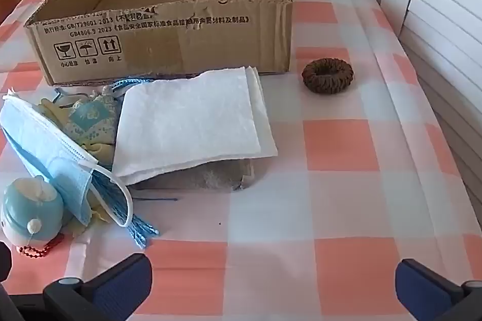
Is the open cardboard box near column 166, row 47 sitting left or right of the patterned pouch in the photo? right
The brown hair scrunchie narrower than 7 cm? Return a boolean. true
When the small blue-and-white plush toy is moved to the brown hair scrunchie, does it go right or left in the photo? right
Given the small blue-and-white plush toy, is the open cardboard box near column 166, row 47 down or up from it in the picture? up
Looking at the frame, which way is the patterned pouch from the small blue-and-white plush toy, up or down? up
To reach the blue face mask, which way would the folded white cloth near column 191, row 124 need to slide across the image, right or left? left
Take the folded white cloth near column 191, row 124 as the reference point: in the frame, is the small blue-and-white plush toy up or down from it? down
